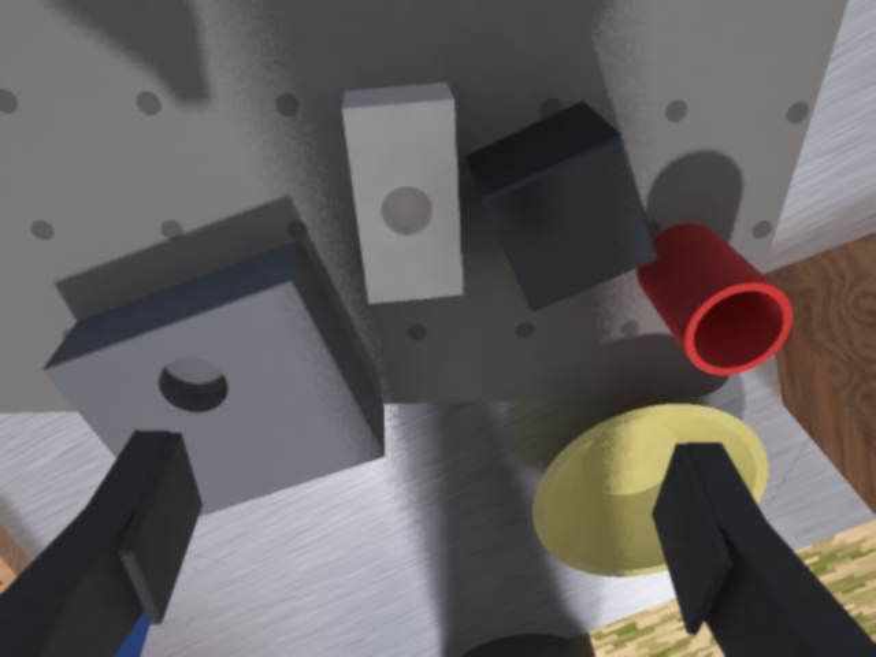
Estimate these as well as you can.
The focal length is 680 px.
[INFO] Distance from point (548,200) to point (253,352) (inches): 4 in
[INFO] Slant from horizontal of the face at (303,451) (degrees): 0 deg
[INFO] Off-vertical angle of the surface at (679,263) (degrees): 1 deg
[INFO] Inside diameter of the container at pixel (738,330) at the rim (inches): 1 in
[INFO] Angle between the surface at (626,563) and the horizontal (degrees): 49 deg
